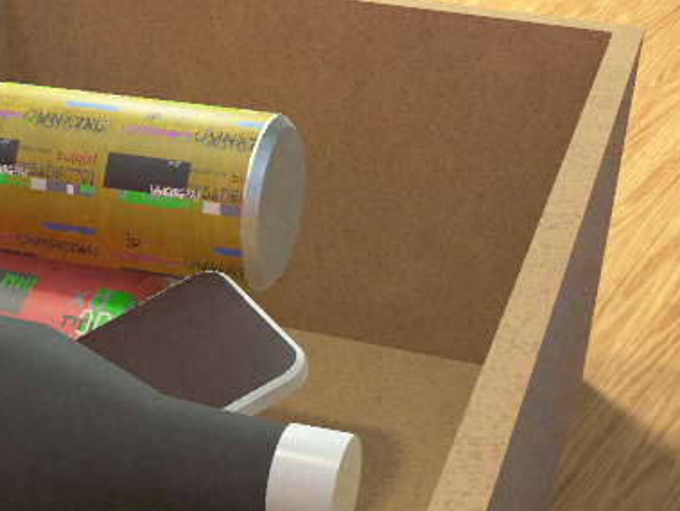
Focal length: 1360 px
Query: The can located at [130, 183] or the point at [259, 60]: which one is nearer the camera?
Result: can located at [130, 183]
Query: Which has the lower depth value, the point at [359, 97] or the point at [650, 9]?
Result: point at [359, 97]
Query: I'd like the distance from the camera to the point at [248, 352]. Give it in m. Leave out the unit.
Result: 0.422
